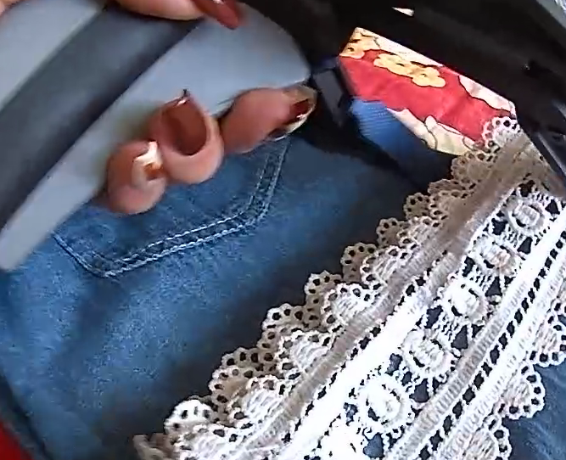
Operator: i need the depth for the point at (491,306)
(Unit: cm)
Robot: 14 centimetres or so.
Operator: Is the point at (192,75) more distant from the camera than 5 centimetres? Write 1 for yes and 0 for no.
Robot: 1
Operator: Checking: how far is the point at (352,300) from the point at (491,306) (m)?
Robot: About 0.04 metres apart.
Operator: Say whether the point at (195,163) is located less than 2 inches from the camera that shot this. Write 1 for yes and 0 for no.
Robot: 0
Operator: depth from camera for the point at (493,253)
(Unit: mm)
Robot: Around 148 millimetres.
